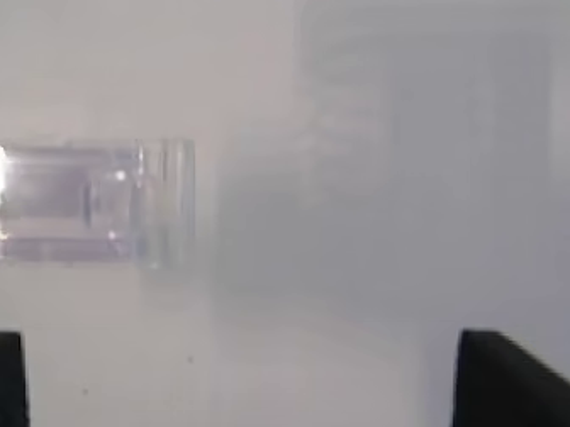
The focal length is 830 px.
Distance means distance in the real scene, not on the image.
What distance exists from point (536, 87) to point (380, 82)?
0.048 m

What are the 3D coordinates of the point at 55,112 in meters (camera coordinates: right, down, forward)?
(-0.069, -0.030, 0.247)

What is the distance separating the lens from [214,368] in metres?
0.264

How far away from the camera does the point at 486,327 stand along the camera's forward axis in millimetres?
269

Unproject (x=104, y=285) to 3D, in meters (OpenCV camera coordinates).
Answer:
(-0.057, 0.023, 0.257)

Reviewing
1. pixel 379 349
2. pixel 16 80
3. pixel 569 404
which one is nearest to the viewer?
pixel 569 404

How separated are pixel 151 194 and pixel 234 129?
0.106 feet

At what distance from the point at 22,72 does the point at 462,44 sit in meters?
0.132

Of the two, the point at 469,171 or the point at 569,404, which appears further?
the point at 469,171

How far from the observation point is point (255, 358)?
265 mm

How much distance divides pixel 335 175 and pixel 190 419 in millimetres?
91

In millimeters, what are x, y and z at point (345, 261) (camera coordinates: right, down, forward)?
(19, 15, 262)

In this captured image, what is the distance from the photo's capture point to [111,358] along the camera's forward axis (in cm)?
26.1

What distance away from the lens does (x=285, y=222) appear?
10.17 inches

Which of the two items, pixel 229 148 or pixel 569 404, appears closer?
pixel 569 404

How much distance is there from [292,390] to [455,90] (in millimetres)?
108

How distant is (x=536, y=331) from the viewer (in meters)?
0.271

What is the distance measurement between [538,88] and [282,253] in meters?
0.093

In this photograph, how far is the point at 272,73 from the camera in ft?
0.823

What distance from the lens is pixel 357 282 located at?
0.263 meters

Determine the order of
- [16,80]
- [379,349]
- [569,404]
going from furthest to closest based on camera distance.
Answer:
[379,349] > [16,80] > [569,404]

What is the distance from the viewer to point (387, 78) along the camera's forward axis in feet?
0.834
